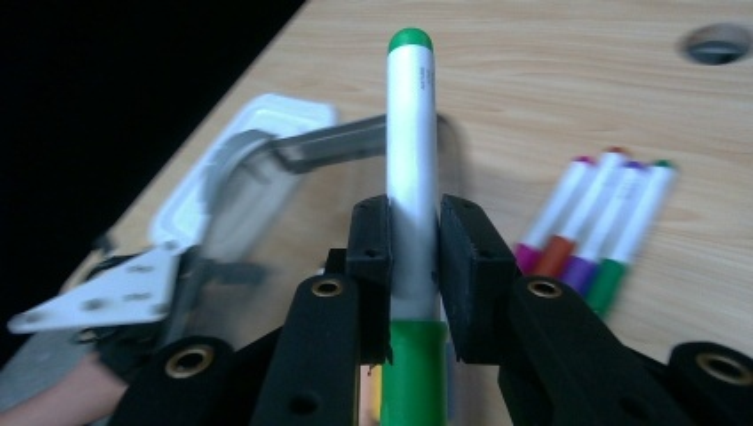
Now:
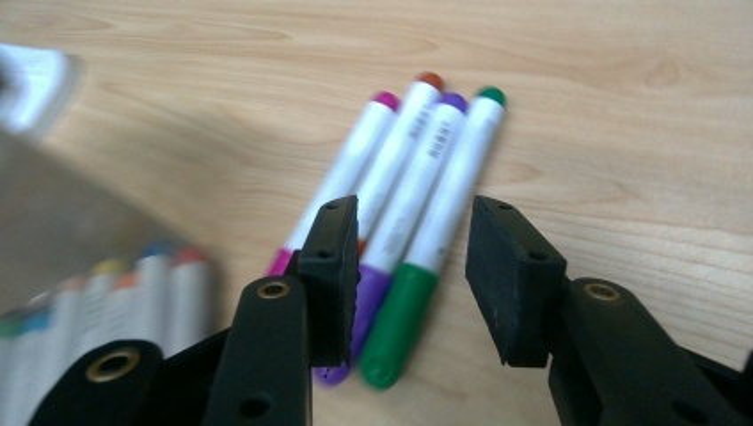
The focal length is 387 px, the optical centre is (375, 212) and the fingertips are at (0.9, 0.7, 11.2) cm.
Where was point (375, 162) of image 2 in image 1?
[582, 199]
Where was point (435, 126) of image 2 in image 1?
[624, 181]
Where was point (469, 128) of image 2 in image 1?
[651, 184]
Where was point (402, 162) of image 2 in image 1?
[602, 200]
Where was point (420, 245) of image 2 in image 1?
[618, 250]
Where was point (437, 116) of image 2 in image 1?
[625, 175]
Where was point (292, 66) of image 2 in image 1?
[506, 131]
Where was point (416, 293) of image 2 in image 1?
[612, 278]
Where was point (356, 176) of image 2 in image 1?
[567, 206]
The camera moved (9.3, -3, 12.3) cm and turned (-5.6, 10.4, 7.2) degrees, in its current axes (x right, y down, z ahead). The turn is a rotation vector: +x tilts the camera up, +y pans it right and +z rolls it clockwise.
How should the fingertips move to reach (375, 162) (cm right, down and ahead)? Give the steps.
In image 1: (582, 199)
Lens distortion: small
Without the rotation = (582, 199) rotated by (5.6, -10.4, -7.2) degrees = (495, 143)
Parallax in x = 495 - 375 = 120 px
Pixels from centre = 495 - 375 = 120 px
Depth = (focal length * move right - pixels from centre * move ahead) / parallax = (387 * 9.3 - 120 * 12.3) / 120 = (3599.1 - 1476) / 120 = 2123.1 / 120 = 17.7 cm
Right of the camera = (x - centre x) * depth / focal length = (375 - 375) * 17.7 / 387 = 0.0 cm
Down from the camera = (y - centre y) * depth / focal length = (162 - 212) * 17.7 / 387 = -2.3 cm
Offset = (right, down, depth) - fingertips = (0.0, -2.3, 17.7) - (0.9, 0.7, 11.2) = (-0.9, -3.0, 6.5) cm
Is that point where the fingertips would close? no
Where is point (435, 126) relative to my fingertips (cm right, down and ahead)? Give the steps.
In image 1: (624, 181)
Lens distortion: small
Without the rotation = (624, 181) rotated by (5.6, -10.4, -7.2) degrees = (530, 122)
Parallax in x = 530 - 435 = 95 px
Pixels from centre = 530 - 375 = 155 px
Depth = (focal length * move right - pixels from centre * move ahead) / parallax = (387 * 9.3 - 155 * 12.3) / 95 = (3599.1 - 1906.5) / 95 = 1692.6 / 95 = 17.8 cm
Right of the camera = (x - centre x) * depth / focal length = (435 - 375) * 17.8 / 387 = 2.8 cm
Down from the camera = (y - centre y) * depth / focal length = (126 - 212) * 17.8 / 387 = -4.0 cm
Offset = (right, down, depth) - fingertips = (2.8, -4.0, 17.8) - (0.9, 0.7, 11.2) = (1.9, -4.7, 6.6) cm
Is that point where the fingertips would close? no
